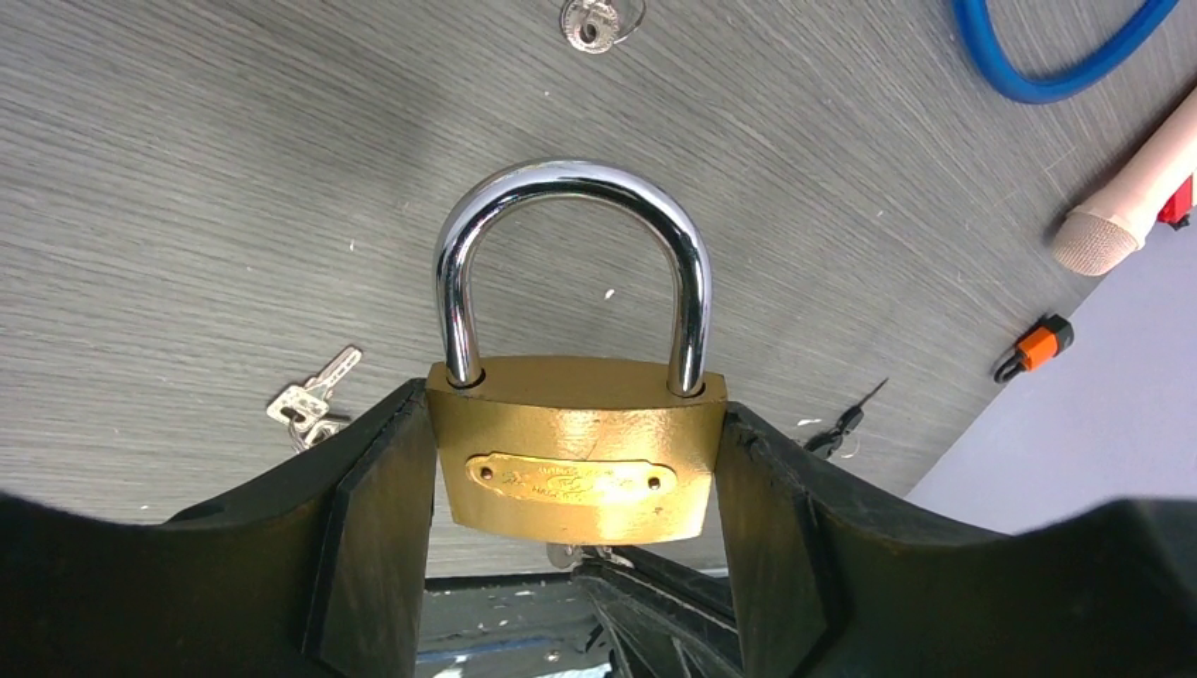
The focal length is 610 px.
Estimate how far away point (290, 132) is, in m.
0.182
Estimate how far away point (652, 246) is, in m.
0.277
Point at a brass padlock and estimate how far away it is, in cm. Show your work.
Pixel: (575, 437)
Edge pixels: (445, 346), (703, 358)
Apparent size = sqrt((703 - 445)**2 + (358 - 346)**2) = 258 px
True size ~ 5.7 cm
Depth = focal length * true size / apparent size = 610 * 5.7 / 258 = 13.5 cm
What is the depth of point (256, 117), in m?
0.176
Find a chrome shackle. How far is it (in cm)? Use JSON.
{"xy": [546, 180], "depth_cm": 11.4}
